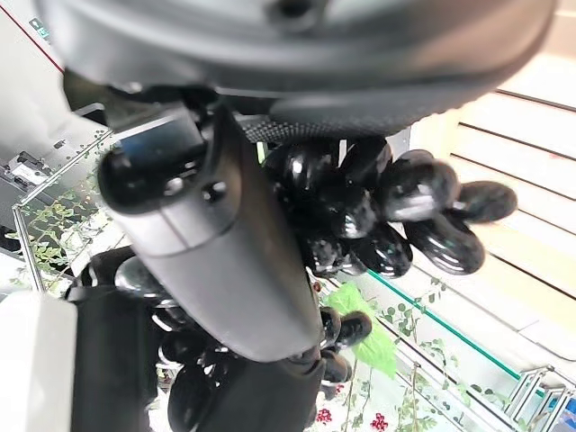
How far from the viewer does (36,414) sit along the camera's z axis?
80 millimetres

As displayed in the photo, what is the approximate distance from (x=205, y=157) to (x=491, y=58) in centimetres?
5.8

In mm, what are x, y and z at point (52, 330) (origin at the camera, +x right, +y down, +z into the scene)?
(-81, 37, 92)

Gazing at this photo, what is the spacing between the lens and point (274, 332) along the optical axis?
0.081 metres

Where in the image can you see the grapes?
[387,211]

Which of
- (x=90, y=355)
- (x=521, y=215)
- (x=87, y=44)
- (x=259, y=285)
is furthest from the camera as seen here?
(x=521, y=215)

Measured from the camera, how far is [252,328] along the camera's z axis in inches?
3.04

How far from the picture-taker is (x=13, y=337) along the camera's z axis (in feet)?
0.289

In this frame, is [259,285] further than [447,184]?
No

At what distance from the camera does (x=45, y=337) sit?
8.9 centimetres

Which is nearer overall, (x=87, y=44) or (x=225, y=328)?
(x=87, y=44)

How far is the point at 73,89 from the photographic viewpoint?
55 mm

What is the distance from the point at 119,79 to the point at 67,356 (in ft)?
0.314

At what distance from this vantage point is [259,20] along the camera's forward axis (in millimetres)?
42

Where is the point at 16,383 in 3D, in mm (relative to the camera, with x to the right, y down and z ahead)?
(-84, 50, 82)

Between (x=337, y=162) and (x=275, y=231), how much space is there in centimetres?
3.9

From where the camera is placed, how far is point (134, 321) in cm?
11.2

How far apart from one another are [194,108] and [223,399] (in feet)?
0.360
